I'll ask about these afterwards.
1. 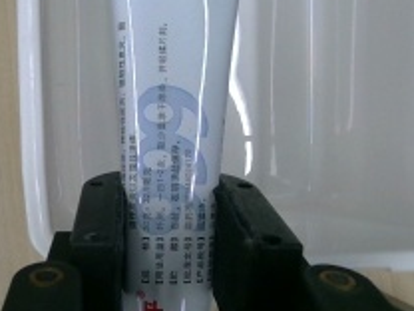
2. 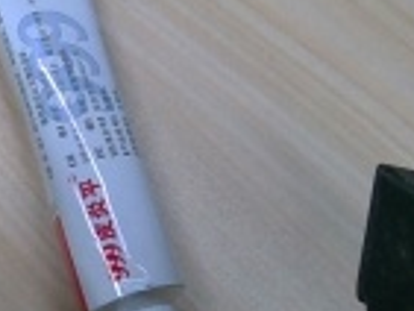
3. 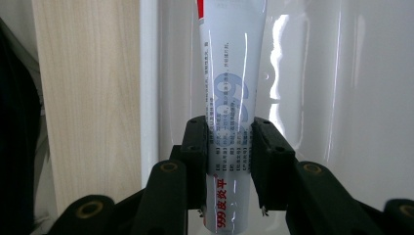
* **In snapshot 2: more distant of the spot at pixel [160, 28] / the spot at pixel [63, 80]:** the spot at pixel [160, 28]
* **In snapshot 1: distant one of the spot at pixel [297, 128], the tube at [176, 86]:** the spot at pixel [297, 128]
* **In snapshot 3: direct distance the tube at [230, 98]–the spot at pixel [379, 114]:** 22.9 centimeters
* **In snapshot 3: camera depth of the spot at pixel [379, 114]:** 23.1 centimeters
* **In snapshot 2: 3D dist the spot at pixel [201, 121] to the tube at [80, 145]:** 3.9 centimeters
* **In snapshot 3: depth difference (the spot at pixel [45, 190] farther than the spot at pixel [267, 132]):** 20.7 centimeters
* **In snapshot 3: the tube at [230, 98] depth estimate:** 8.9 centimeters
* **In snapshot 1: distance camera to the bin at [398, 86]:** 31.9 centimeters
